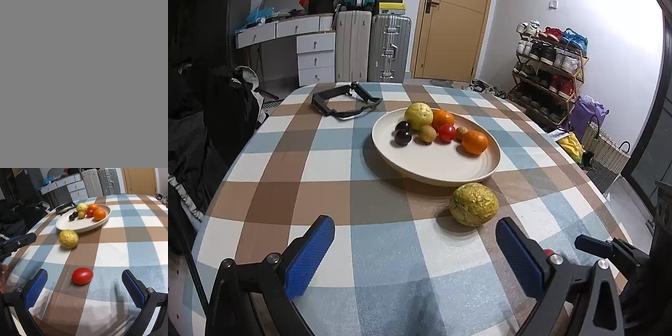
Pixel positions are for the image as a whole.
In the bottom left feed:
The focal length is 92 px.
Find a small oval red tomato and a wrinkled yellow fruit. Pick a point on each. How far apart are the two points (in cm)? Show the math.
Small oval red tomato: at (82, 276), depth ≈ 14.6 cm
Wrinkled yellow fruit: at (68, 238), depth ≈ 21.0 cm
Difference in the image plane ≈ 7.4 cm
Depth difference = 21.0 − 14.6 = 6.4 cm
Total distance = √(difference in the image plane² + depth difference²) = √(7.4² + 6.4²) = 9.8 cm
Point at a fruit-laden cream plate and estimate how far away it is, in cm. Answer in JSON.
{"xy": [64, 223], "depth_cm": 35.2}
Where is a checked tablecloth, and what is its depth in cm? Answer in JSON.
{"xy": [147, 246], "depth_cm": 17.2}
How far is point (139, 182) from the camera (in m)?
1.830
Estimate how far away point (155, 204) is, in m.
0.322
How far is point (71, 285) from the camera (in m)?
0.158
